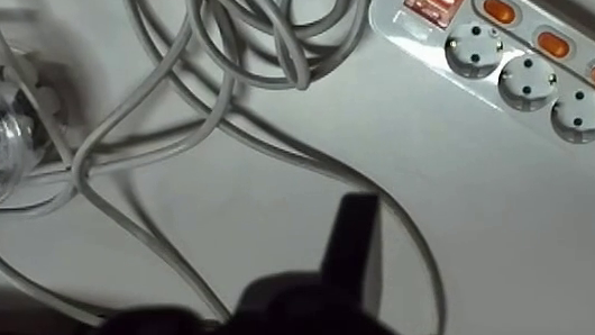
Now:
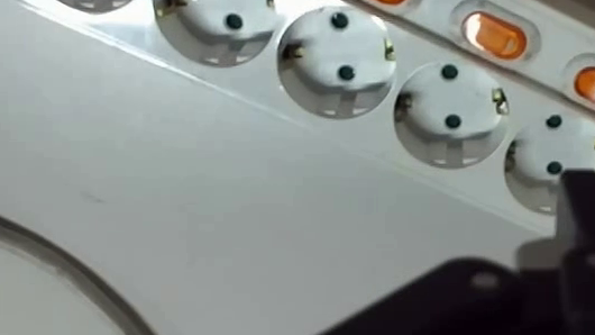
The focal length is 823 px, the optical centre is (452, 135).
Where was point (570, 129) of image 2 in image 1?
out of view
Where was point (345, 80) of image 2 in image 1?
[576, 125]
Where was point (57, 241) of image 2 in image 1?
[395, 196]
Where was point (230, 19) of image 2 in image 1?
[525, 88]
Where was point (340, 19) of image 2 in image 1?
[580, 94]
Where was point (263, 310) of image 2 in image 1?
[497, 251]
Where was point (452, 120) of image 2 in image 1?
out of view
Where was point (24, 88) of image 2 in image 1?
[402, 111]
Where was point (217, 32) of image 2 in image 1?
[517, 94]
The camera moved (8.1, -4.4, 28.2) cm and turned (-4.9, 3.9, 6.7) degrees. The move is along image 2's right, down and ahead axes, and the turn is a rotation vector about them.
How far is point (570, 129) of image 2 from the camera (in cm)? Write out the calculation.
Same point in image 1: out of view, so can't triangulate
Estimated depth ≈ 28.9 cm
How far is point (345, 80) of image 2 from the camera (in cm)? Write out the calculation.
Same point in image 1: (576, 125)
Lens distortion: small
Without the rotation = (576, 125) rotated by (4.9, -3.9, -6.7) degrees = (514, 44)
Shift in x = 514 - 345 = 169 px
Pixels from centre = 514 - 452 = 62 px
Depth = (focal length · move right - pixels from centre · move ahead) / shift = (823 · 8.1 - 62 · 28.2) / 169 = (6666.3 - 1748.4) / 169 = 4917.9 / 169 = 29.1 cm
